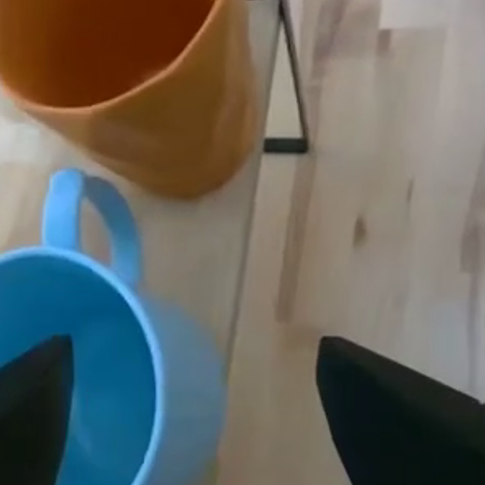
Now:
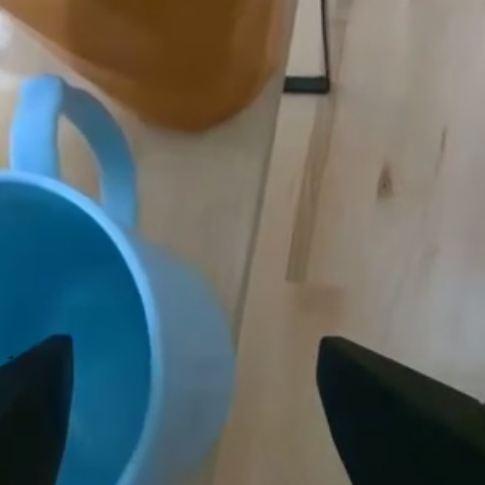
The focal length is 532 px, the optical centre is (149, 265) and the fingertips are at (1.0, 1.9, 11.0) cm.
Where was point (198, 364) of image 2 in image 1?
[195, 394]
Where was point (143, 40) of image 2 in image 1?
[147, 140]
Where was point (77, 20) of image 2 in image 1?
[97, 131]
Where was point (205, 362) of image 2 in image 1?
[201, 393]
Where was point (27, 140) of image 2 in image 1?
[56, 221]
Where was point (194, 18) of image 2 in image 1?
[186, 124]
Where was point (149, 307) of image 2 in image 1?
[154, 348]
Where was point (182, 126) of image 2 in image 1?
[178, 195]
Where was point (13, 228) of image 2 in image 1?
[46, 290]
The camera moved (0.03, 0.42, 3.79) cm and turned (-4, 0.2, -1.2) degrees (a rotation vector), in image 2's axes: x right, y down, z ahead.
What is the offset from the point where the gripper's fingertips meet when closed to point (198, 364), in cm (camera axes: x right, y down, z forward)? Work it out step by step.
In image 1: (195, 394)
Lens distortion: small
Without the rotation = (195, 394) rotated by (4, -0.2, 1.2) degrees = (190, 356)
Parallax in x = 190 - 198 = -8 px, too small to triangulate
Estimated depth ≈ 12.6 cm
Right of the camera = (x - centre x) * depth / focal length = (198 - 149) * 12.6 / 532 = 1.2 cm
Down from the camera = (y - centre y) * depth / focal length = (364 - 265) * 12.6 / 532 = 2.3 cm
From the fingertips = (right, down, depth) - fingertips = (1.2, 2.3, 12.6) - (1.0, 1.9, 11.0) = (0.2, 0.4, 1.6) cm
Between the fingers? maybe
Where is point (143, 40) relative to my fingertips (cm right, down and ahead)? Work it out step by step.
In image 1: (147, 140)
Lens distortion: small
Without the rotation = (147, 140) rotated by (4, -0.2, 1.2) degrees = (148, 100)
Parallax in y = 100 - 40 = 60 px
Pixels from centre = 100 - 265 = -165 px
Depth = (focal length * move down - pixels from centre * move ahead) / parallax = (532 * 0.42 - (-165) * 3.79) / 60 = (223.44 - (-625.35)) / 60 = 848.79 / 60 = 14.1 cm
Right of the camera = (x - centre x) * depth / focal length = (143 - 149) * 14.1 / 532 = -0.2 cm
Down from the camera = (y - centre y) * depth / focal length = (40 - 265) * 14.1 / 532 = -6.0 cm
From the fingertips = (right, down, depth) - fingertips = (-0.2, -6.0, 14.1) - (1.0, 1.9, 11.0) = (-1.2, -7.9, 3.1) cm
Between the fingers? no
